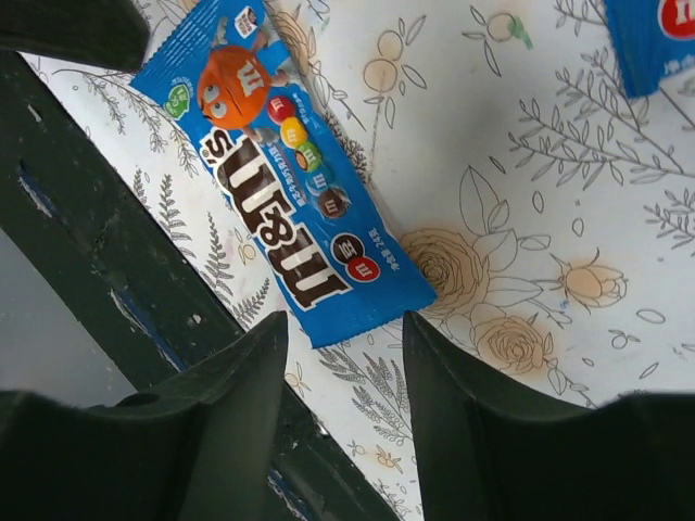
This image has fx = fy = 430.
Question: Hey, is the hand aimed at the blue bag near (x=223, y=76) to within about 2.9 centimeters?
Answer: no

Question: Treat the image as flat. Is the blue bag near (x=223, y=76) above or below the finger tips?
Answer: above

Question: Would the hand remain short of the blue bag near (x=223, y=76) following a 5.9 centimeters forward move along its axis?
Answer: yes

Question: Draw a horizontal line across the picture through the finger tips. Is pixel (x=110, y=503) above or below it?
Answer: below

